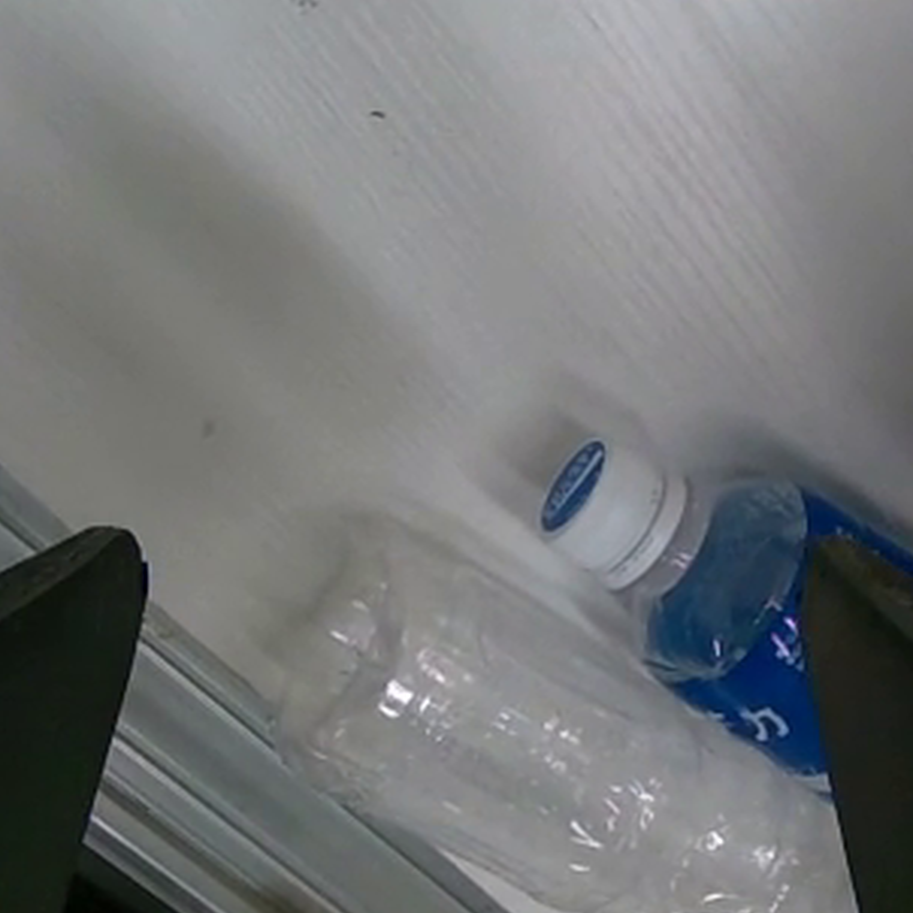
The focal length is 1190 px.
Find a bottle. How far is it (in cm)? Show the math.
Position in the image: (699, 557)
Edge pixels: (679, 698), (814, 497)
Size in pixels = sqrt((814 - 679)^2 + (698 - 497)^2) = 242 px
Actual size ≈ 5.8 cm
Depth = focal length * actual size / size in pixels = 1190 * 5.8 / 242 = 28.5 cm
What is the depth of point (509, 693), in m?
0.287
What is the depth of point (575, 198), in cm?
27.8
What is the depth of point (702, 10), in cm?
26.4
